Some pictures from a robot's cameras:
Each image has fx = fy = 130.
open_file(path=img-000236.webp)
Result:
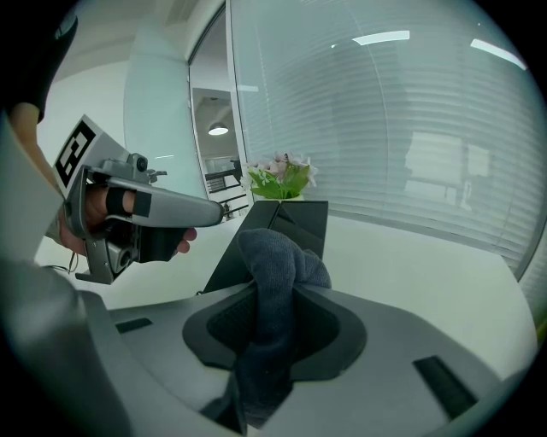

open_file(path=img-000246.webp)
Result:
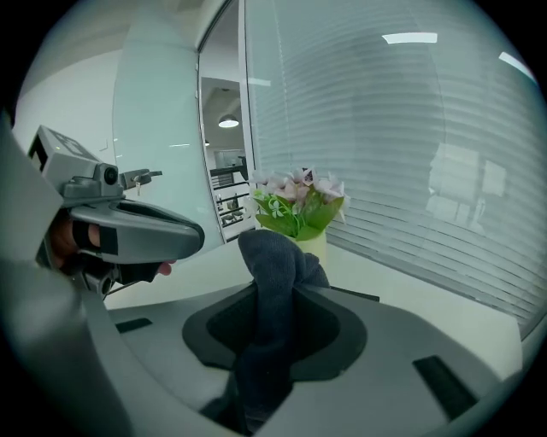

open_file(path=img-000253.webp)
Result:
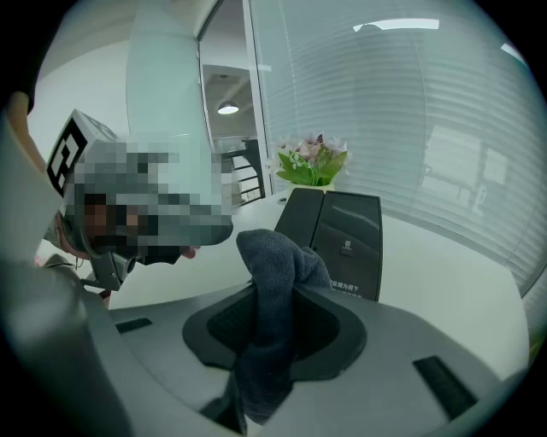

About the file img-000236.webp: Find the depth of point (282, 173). ~31.5cm
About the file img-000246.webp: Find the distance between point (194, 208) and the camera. ~117.6cm
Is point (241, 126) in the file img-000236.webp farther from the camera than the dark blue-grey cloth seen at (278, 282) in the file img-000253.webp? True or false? true
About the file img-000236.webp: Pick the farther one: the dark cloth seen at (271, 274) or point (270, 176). point (270, 176)
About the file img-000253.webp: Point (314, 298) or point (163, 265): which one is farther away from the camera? point (163, 265)
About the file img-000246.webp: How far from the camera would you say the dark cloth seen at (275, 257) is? ~9.9cm
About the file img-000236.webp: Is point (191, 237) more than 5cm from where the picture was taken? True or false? true
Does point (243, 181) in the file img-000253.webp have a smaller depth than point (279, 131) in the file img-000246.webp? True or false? false
